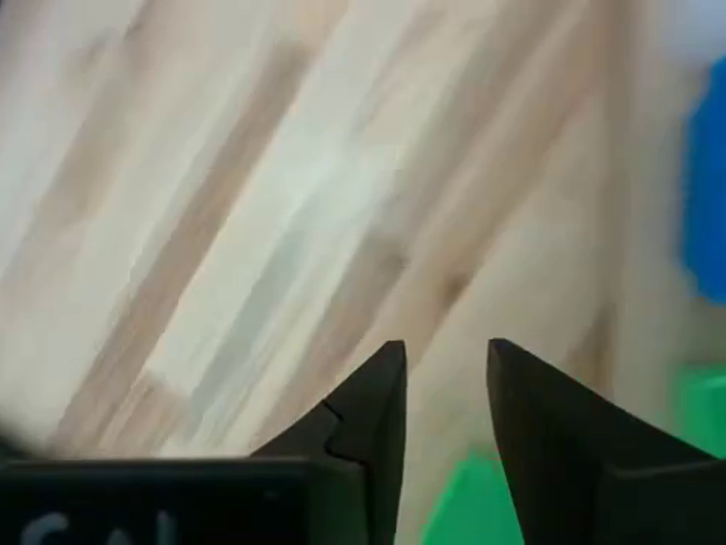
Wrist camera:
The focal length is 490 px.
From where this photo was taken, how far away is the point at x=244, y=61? Roughly 36.5 cm.
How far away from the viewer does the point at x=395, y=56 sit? Roughly 34.6 cm.
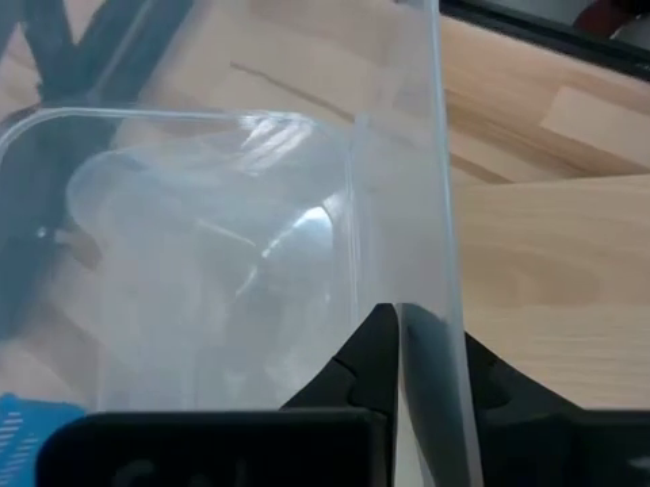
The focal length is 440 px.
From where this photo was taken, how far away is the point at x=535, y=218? Roughly 23.9 cm.
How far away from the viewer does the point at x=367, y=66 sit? Roughly 34.2 cm.
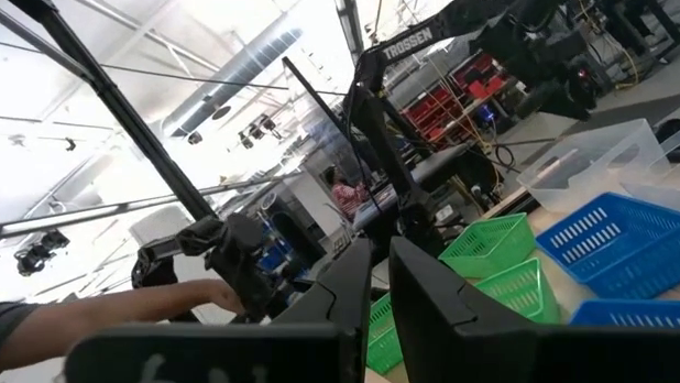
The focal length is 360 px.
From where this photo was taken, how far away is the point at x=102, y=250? Roughly 385.5 cm.
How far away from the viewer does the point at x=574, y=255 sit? Roughly 50.0 cm.
